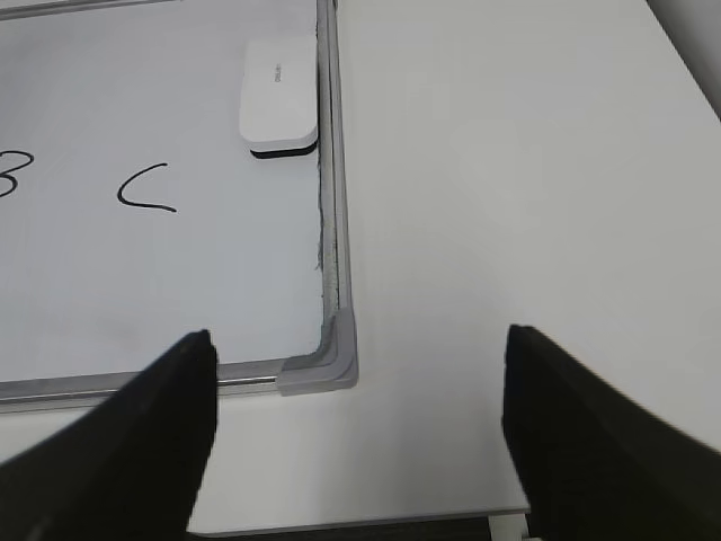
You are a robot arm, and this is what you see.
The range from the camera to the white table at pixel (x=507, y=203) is 41cm.
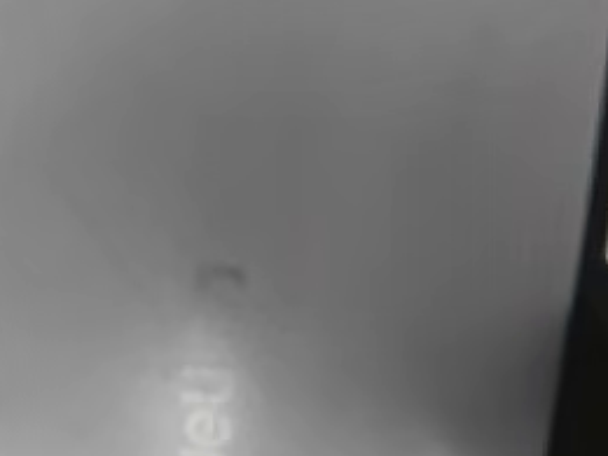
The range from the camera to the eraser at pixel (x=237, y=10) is 9cm.
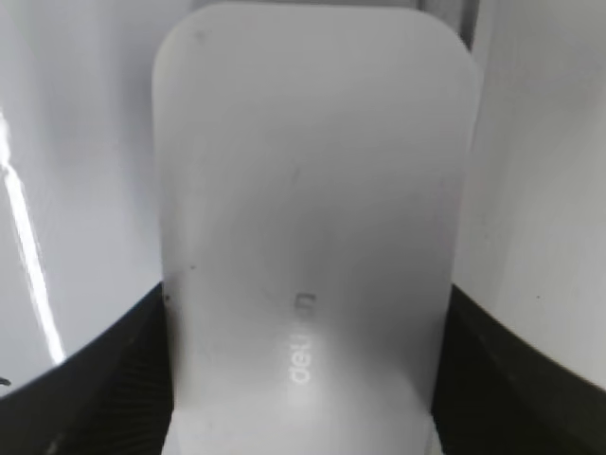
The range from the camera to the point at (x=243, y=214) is 9cm.
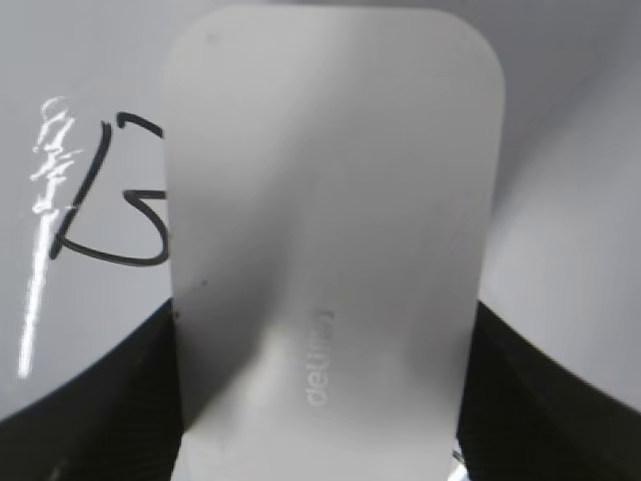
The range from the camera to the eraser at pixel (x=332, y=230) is 9cm.
